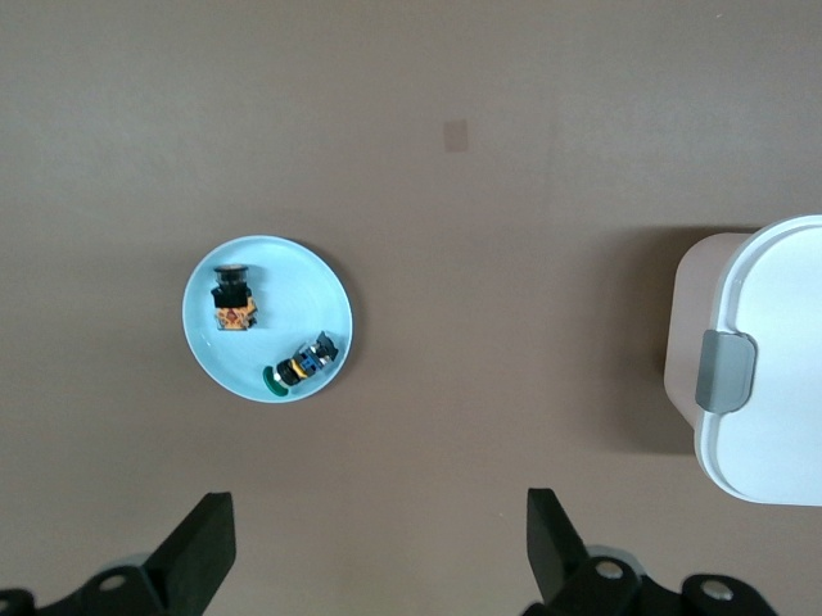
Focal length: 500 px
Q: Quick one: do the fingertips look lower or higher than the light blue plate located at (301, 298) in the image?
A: lower
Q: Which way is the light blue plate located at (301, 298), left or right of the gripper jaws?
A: left
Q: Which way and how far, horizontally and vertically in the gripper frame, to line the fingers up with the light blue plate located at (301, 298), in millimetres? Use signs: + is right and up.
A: -114, 45
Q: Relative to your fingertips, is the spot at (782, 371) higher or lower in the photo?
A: higher
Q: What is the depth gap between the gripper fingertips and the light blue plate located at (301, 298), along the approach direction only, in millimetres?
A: 382
